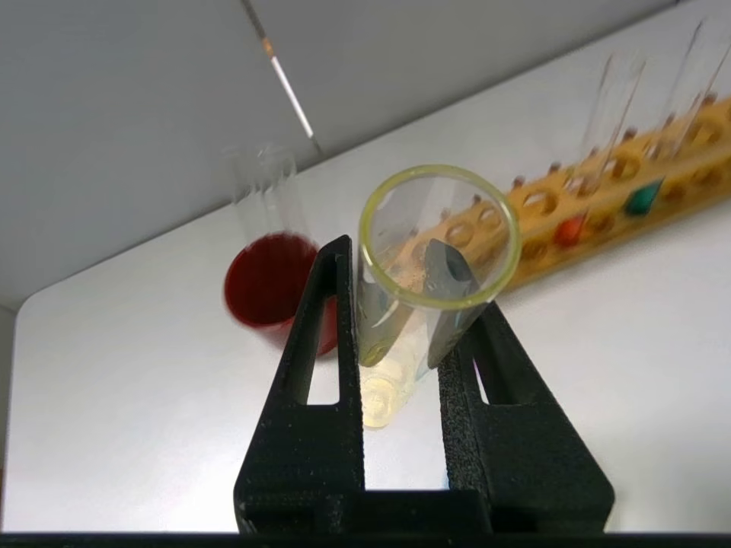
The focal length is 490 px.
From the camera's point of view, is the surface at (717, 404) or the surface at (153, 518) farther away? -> the surface at (153, 518)
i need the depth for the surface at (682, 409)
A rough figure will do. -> around 0.35 meters
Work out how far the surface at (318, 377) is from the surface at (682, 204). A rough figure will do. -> around 0.33 meters
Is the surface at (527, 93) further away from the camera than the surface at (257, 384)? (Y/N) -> Y
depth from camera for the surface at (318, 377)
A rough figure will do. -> around 0.42 meters
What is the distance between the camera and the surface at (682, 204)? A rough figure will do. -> around 0.40 meters
